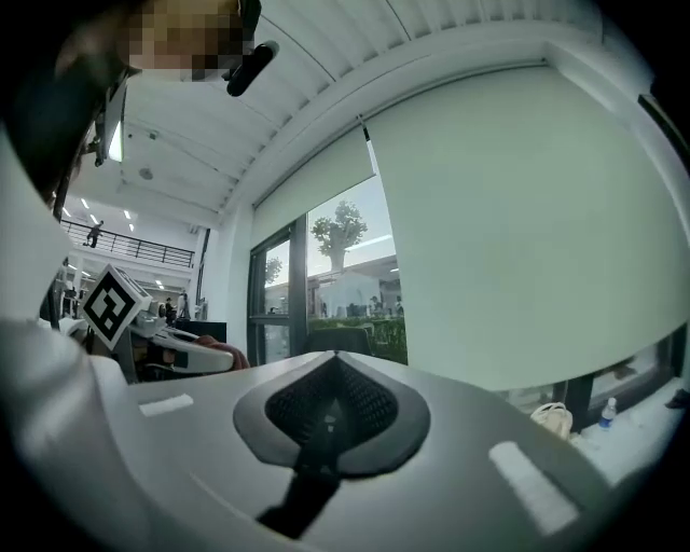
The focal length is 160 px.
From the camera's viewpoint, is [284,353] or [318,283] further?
[284,353]

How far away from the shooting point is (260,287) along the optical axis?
1.758 metres

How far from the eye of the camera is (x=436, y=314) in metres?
0.606

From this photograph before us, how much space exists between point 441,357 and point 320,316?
80.5 cm

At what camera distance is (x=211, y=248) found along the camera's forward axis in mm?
2664

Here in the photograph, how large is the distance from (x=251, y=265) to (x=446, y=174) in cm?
209.4

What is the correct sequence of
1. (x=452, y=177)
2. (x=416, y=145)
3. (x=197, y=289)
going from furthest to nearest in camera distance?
(x=197, y=289) > (x=416, y=145) > (x=452, y=177)

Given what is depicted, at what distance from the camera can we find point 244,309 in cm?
174.2

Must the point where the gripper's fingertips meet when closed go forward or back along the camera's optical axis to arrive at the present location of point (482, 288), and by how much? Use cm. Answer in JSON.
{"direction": "forward", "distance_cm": 40.0}

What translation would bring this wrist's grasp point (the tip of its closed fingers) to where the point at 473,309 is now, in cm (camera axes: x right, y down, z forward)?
(51.1, 9.0, 40.9)

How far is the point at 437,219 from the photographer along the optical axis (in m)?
0.655

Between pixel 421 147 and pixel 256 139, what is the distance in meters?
1.738

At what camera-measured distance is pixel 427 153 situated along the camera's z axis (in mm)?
708

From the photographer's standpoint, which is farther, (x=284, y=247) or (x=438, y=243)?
(x=284, y=247)

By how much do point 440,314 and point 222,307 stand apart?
6.953 ft

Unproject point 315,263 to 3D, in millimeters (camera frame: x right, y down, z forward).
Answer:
(-202, -69, 1221)

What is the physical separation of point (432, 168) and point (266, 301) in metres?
1.802

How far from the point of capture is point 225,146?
4.512ft

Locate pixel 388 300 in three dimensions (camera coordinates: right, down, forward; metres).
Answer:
(0.242, 0.144, 0.821)

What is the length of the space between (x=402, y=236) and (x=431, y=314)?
0.382 metres

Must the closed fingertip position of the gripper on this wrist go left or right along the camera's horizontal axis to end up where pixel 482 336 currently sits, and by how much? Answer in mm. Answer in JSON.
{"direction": "right", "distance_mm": 533}

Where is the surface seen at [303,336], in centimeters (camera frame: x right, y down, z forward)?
(-29.9, 50.0, 119.9)

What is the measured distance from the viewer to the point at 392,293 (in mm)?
808

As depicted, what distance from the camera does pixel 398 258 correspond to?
753mm

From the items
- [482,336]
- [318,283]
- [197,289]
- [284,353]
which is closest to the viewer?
[482,336]

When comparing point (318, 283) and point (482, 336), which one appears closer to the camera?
point (482, 336)

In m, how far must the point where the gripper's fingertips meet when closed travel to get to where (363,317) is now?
0.847
